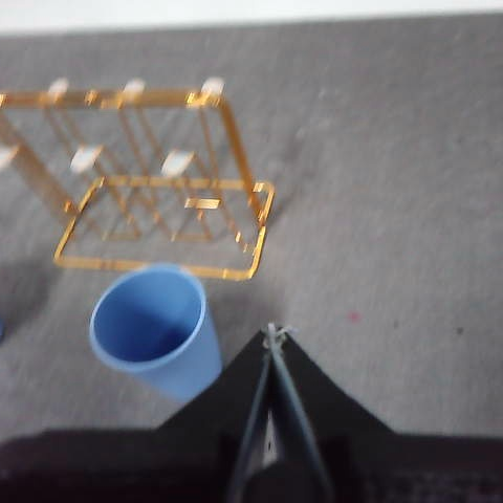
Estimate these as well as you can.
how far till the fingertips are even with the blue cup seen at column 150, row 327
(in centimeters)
24.4 centimeters.
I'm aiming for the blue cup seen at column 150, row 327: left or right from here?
Left.
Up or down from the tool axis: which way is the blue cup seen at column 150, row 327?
Down.
